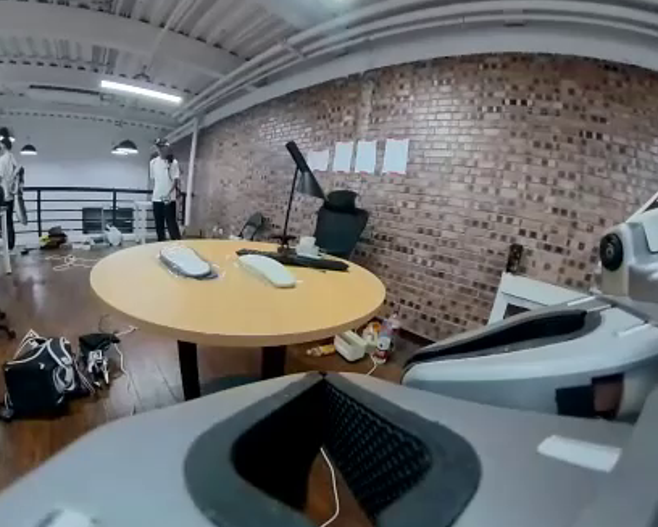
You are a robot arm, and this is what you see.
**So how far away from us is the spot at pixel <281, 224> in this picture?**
about 9.8 feet

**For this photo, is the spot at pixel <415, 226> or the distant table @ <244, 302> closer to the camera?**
the distant table @ <244, 302>

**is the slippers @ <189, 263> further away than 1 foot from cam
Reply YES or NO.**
YES

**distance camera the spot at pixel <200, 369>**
about 4.2 feet

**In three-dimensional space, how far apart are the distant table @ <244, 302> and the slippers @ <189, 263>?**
about 0.9 feet

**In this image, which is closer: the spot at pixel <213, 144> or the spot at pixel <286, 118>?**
the spot at pixel <286, 118>

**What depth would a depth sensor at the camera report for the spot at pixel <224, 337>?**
about 1.3 feet

